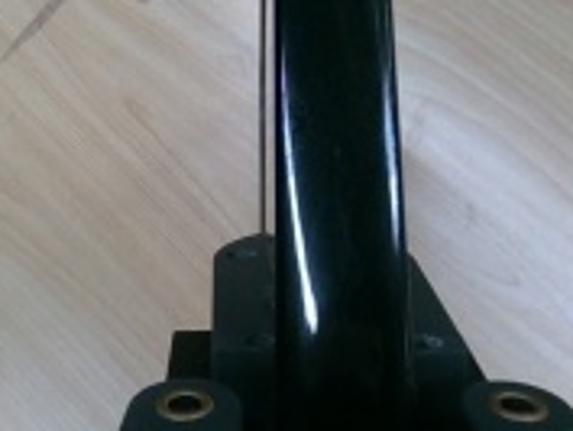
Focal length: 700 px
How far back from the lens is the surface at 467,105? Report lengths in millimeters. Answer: The surface at 467,105 sits about 384 mm away.
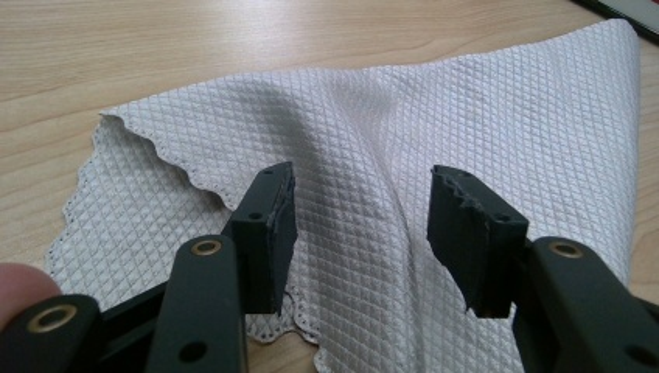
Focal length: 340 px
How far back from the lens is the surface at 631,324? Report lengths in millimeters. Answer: The surface at 631,324 sits about 47 mm away.
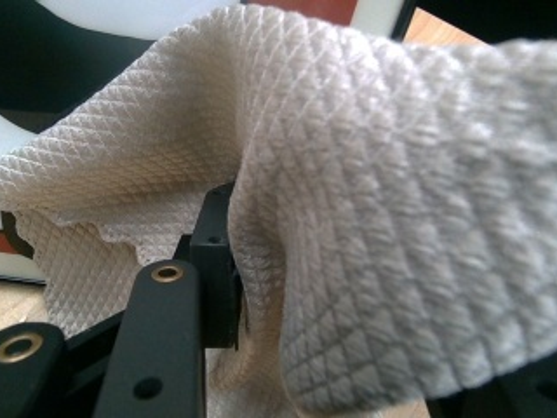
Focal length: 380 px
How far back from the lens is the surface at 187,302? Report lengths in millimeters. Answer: The surface at 187,302 sits about 71 mm away.
